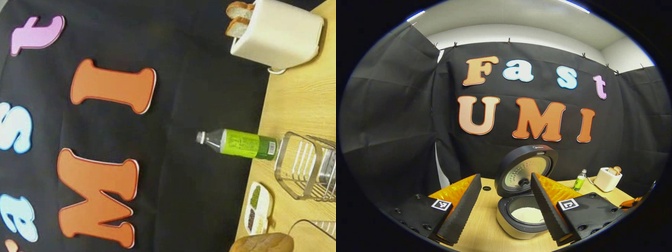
**Question:** Ranking the small white divided dish @ (257, 209) and point (124, 139) by distance from the camera, which comes out farther?
**Answer:** point (124, 139)

**Question:** Kindly provide the distance between point (129, 81) and the small white divided dish @ (257, 209). Use inches.
**Answer:** 23.2

**Question:** how far between point (124, 139) and point (109, 153)
Use inches.
**Answer:** 2.9

**Question:** What is the distance between the camera and point (109, 153) (inches)?
**Answer:** 31.5

**Question:** I'd like to know the distance between point (110, 142) and point (107, 227). Use inches.
**Answer:** 13.9

**Question:** How much distance separates the camera from point (107, 227) (inches)?
**Answer:** 32.1

**Question:** Is point (208, 56) less than 58 inches from the camera?
**Answer:** Yes.

